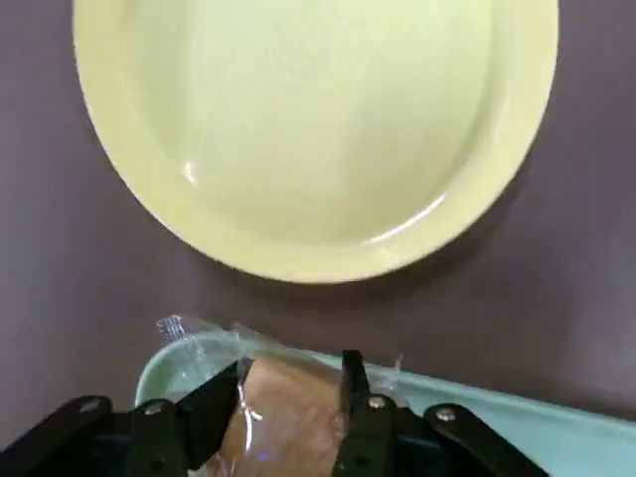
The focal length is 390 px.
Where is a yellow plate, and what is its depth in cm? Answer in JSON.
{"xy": [309, 130], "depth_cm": 16.8}
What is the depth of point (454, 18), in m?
0.16
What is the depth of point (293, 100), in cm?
16.7
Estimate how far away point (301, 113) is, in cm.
16.7
